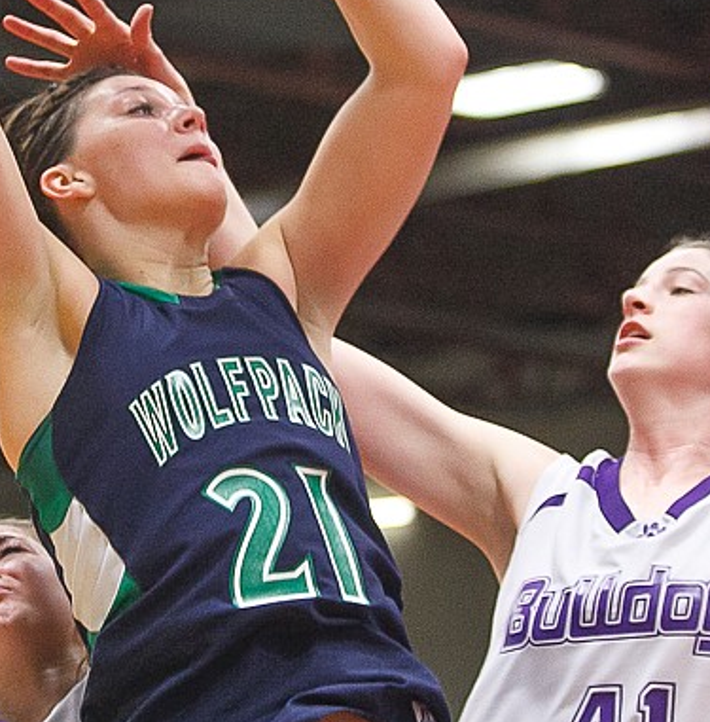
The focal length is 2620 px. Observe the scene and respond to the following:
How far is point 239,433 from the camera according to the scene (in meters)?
3.33

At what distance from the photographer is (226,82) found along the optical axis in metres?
14.4

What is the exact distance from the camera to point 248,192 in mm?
15571

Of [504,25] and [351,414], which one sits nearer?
[351,414]

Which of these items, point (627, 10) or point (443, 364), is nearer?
point (627, 10)

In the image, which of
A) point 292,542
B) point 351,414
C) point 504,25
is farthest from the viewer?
point 504,25

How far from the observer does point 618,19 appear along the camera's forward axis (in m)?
13.6

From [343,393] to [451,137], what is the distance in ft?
36.6

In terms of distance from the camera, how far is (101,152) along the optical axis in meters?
3.62

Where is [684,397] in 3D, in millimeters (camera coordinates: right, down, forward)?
(506, 55, 4033)

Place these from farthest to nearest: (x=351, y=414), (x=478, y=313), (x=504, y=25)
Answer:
(x=478, y=313), (x=504, y=25), (x=351, y=414)

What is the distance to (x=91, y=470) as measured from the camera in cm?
332

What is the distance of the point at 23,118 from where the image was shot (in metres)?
3.85

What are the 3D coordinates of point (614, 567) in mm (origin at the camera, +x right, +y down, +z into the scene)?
(374, 297, 3784)

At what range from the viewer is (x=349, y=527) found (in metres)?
3.35

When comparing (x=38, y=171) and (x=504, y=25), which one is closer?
(x=38, y=171)

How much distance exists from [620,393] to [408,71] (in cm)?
68

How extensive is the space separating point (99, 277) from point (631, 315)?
0.91m

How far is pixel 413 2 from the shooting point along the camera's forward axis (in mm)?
3633

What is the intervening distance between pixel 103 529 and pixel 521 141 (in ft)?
38.9

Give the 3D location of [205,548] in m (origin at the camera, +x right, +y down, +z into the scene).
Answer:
(-0.18, 0.23, 3.21)

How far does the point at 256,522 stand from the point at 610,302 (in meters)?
15.6

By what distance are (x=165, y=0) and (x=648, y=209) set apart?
472 cm
